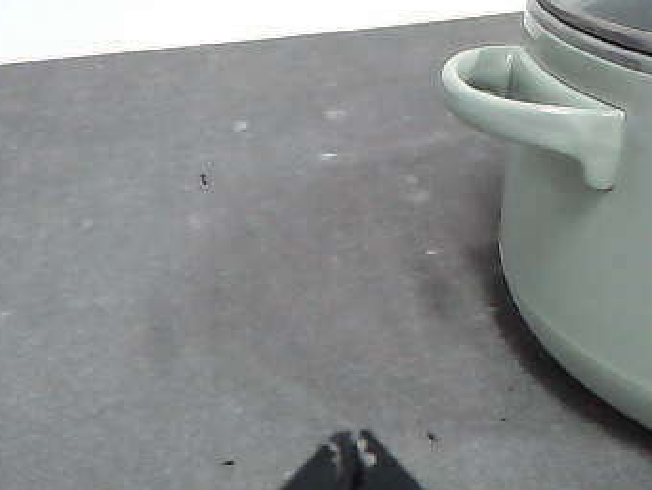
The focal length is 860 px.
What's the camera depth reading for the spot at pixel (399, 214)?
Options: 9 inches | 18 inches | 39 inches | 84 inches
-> 18 inches
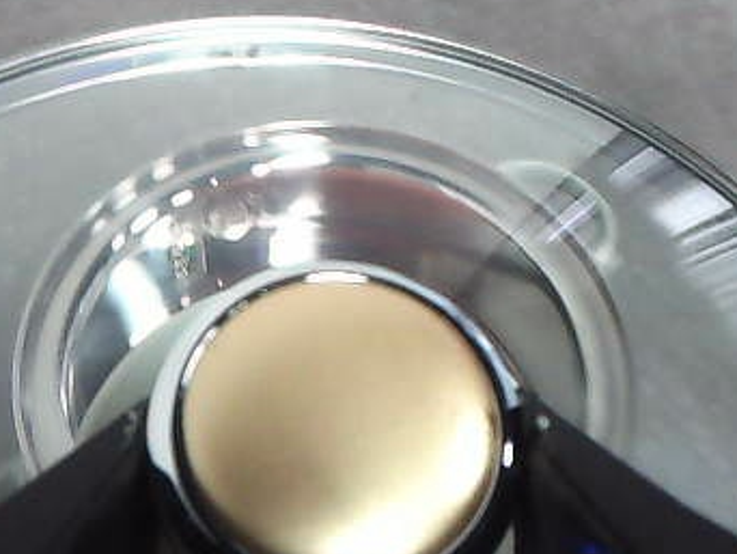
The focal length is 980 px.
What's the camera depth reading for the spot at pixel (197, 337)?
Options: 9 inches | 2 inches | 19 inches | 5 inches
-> 5 inches
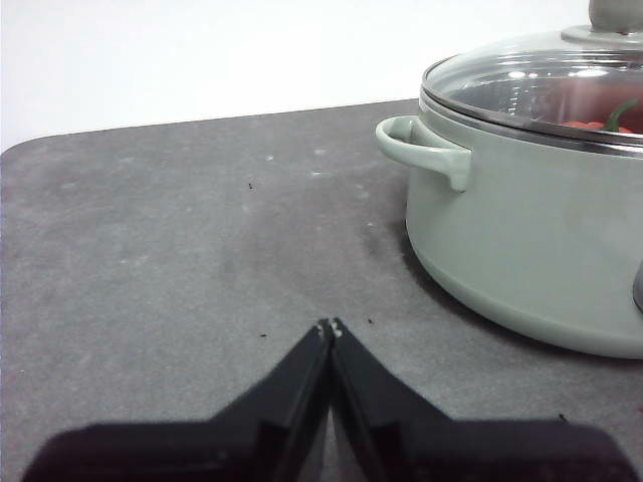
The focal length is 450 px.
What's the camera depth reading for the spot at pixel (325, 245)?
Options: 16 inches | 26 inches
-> 16 inches
